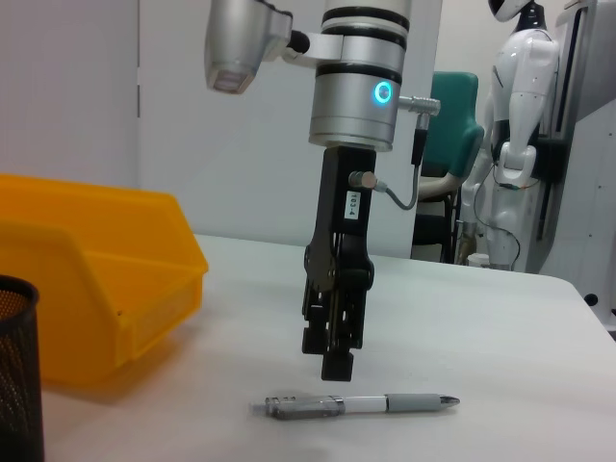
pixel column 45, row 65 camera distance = 24.4 in
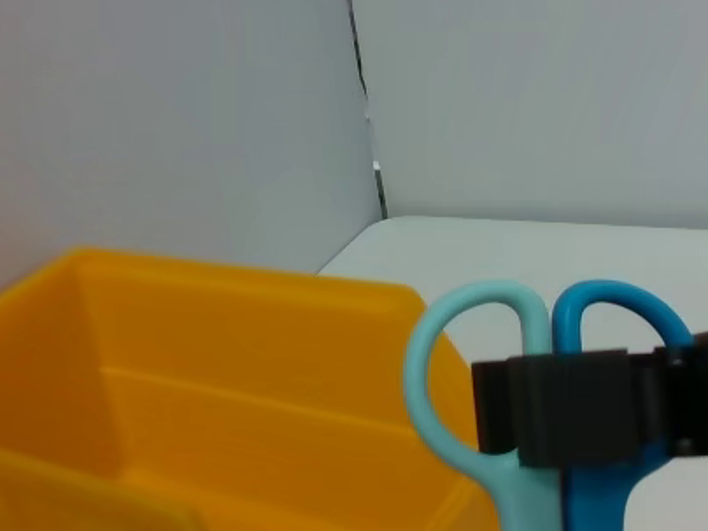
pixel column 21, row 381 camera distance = 18.5 in
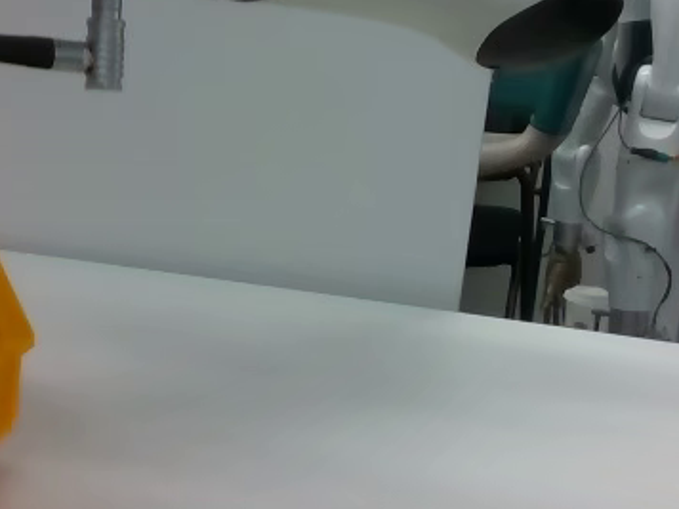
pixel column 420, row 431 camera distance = 22.4 in
